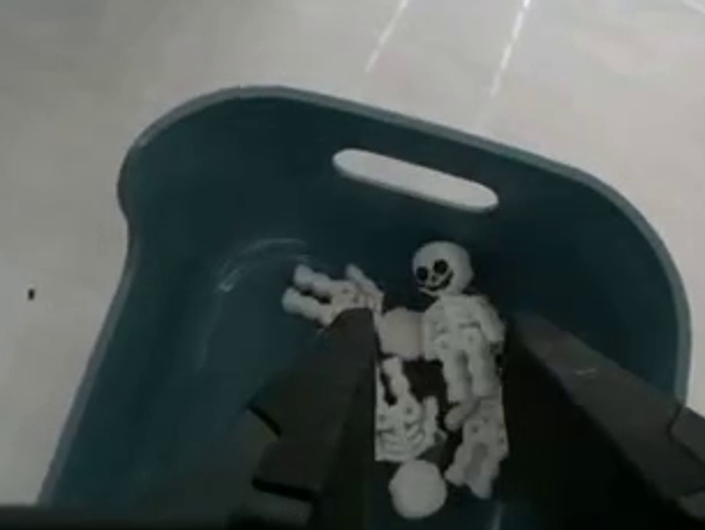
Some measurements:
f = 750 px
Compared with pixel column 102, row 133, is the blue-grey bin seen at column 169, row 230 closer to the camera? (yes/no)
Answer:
yes
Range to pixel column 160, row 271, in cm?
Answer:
15.6 centimeters
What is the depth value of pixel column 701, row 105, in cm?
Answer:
20.6 centimeters
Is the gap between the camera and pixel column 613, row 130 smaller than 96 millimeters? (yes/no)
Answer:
no
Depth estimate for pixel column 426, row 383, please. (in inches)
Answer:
6.7 inches
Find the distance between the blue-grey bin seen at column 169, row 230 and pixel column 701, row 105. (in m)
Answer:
0.150 meters
